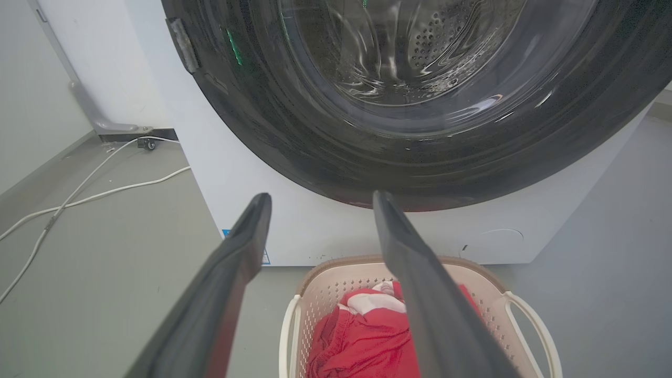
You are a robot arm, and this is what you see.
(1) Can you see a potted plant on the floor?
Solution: No, there isn't one.
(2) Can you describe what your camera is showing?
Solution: Two dark gripper fingers point toward a white front-loading washing machine with a dark round door, with a basket of red and white fabric on the grey floor below and white cables off to the left.
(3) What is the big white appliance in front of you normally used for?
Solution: Washing clothes
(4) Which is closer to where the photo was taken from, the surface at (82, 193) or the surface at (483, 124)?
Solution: The surface at (483, 124).
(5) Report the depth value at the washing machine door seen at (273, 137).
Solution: About 28.9cm.
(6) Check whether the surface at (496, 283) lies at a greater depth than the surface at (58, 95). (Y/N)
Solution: N.
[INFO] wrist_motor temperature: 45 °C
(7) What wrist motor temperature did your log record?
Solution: The log recorded a wrist motor temperature of 45 °C.
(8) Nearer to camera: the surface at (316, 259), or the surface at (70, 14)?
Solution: The surface at (316, 259).
